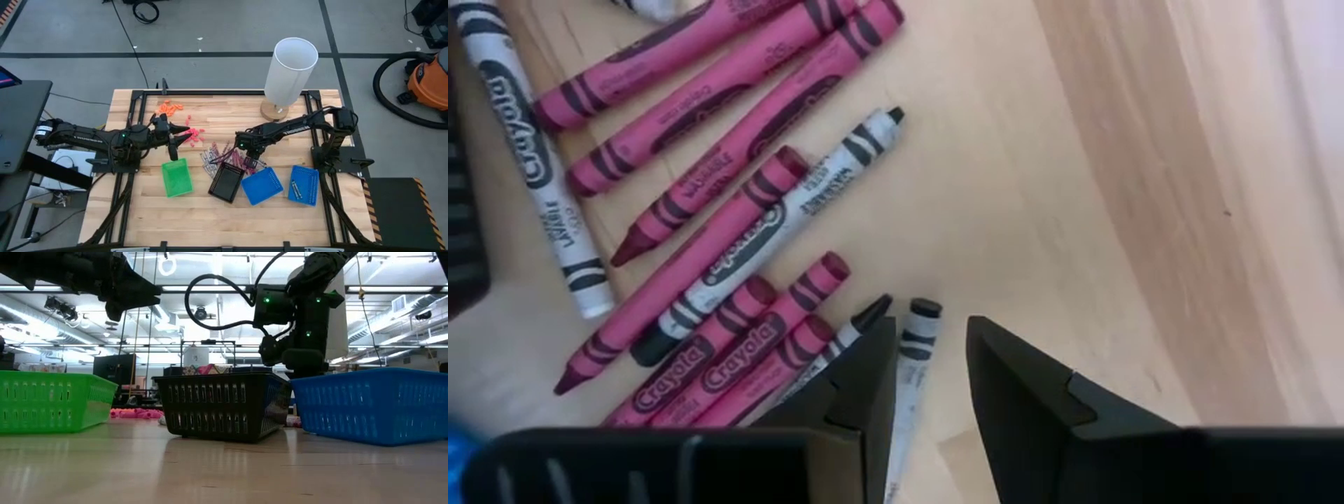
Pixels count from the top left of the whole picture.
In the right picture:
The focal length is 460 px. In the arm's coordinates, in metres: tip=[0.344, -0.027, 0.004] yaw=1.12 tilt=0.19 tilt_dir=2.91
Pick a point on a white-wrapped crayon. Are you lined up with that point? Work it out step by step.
White-wrapped crayon: at (906, 385)
Going straight down, the gripper lands at: (937, 326)
Error right in the picture: about -0.007 m
Error up in the picture: about -0.017 m
Picture right, in the arm's axes = (cos(yaw), sin(yaw)) = (cos(1.12), sin(1.12)) = (0.436, 0.900)
Picture up, in the arm's axes = (-sin(yaw), cos(yaw)) = (-0.900, 0.436)
Move = error right * picture right + error up * picture up = -0.007 * (0.436, 0.900) + (-0.017) * (-0.900, 0.436) = (0.012, -0.014) m
Target = tip + move = (0.344, -0.027) + (0.012, -0.014) = (0.356, -0.041) m
Length of the move = sqrt(0.012^2 + (-0.014)^2) = 0.018 m
Lined up (within 0.02 m)? 0.018 < 0.02, so yes
